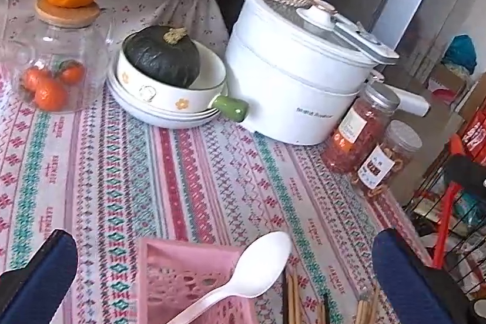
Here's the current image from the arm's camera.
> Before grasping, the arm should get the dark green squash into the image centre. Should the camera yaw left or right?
left
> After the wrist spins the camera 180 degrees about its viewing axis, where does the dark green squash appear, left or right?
right
